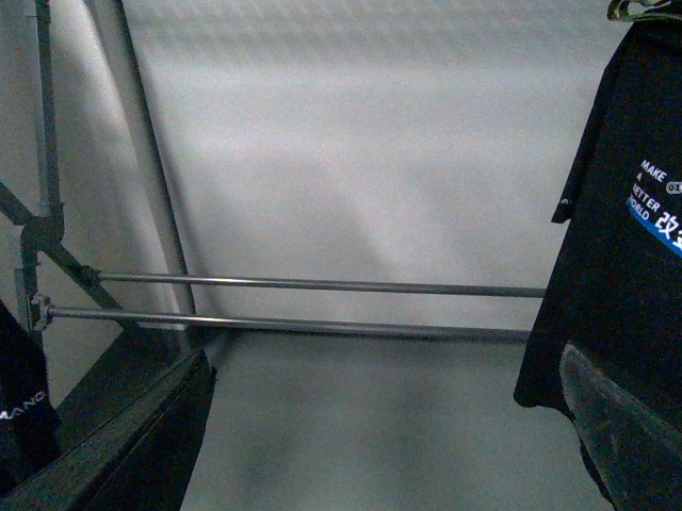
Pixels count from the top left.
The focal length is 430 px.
the point at (x=146, y=138) vs the T-shirt at (x=629, y=235) closest: The T-shirt at (x=629, y=235)
farther of the point at (x=157, y=174) and the point at (x=580, y=357): The point at (x=157, y=174)
estimated 3D distance, the point at (x=659, y=76) to the T-shirt at (x=629, y=235): 217 mm
estimated depth of the point at (x=620, y=415): 79 mm
the point at (x=632, y=442) observed depth: 77 mm
depth to the point at (x=652, y=400): 76 mm
